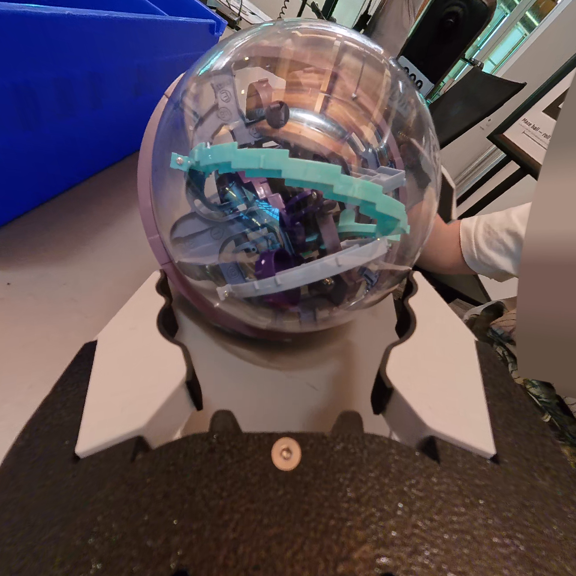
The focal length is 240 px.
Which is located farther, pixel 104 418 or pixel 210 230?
pixel 210 230

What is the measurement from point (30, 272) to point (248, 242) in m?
0.131

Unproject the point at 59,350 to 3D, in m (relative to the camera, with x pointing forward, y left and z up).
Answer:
(0.122, 0.115, -0.032)

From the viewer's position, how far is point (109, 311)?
142 millimetres

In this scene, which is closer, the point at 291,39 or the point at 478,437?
the point at 478,437

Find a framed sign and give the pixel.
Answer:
[542,130]

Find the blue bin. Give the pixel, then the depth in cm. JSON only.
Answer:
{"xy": [78, 93], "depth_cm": 13.7}

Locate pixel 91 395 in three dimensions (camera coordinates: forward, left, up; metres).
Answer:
(0.065, 0.053, -0.029)

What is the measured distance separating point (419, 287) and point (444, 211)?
78 millimetres

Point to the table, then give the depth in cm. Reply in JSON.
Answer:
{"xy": [46, 265], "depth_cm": 14.1}

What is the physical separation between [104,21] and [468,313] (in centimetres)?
59.4

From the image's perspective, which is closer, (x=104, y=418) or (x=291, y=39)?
(x=104, y=418)

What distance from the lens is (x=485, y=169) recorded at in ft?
10.420

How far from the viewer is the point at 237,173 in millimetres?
99

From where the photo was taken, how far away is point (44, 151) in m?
0.138

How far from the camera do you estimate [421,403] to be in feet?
0.208

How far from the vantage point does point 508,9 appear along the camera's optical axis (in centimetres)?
407.6

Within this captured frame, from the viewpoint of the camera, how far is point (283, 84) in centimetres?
10.1

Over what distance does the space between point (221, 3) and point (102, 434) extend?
1.348m

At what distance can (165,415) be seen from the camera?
0.204ft

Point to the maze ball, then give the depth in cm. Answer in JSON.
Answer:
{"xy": [288, 174], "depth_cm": 8.9}
